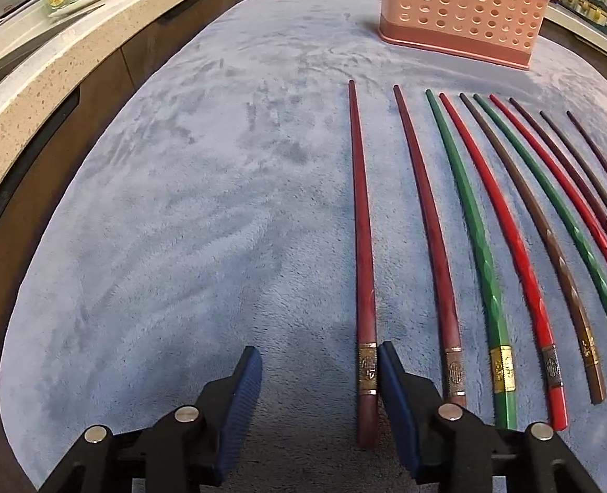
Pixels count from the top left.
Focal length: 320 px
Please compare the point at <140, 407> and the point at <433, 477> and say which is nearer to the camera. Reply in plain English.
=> The point at <433, 477>, I think.
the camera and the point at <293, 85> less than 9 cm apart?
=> no
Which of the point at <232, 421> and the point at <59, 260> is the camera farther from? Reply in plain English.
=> I think the point at <59, 260>.
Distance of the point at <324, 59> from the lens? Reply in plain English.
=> Estimated at 25.6 cm.
